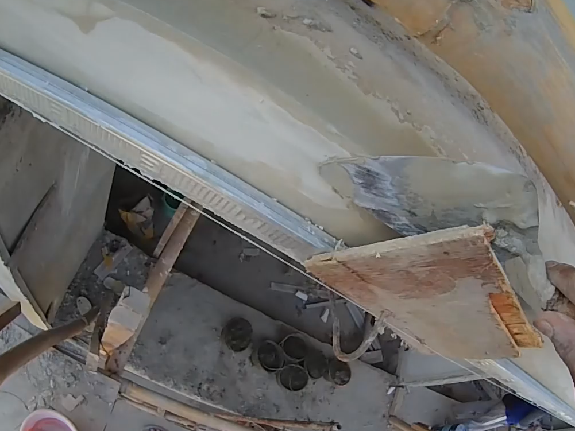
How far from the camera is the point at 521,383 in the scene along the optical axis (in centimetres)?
39.8

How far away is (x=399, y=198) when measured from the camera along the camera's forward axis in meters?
0.219

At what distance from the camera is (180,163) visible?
0.773 feet

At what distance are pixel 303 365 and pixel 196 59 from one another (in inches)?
98.89

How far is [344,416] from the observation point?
101.25 inches

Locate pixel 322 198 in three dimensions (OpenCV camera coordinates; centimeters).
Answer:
(2.5, -1.2, 25.0)

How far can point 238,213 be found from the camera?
0.263m

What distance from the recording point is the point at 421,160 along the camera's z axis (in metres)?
0.194

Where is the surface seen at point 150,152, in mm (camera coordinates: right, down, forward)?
(-93, -45, 228)

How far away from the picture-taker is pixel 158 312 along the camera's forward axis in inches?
89.75

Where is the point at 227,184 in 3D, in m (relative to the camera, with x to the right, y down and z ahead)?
(-0.042, -0.022, 0.247)

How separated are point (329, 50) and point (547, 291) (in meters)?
0.226

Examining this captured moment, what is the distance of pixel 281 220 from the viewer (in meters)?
0.262

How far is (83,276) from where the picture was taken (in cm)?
202.3
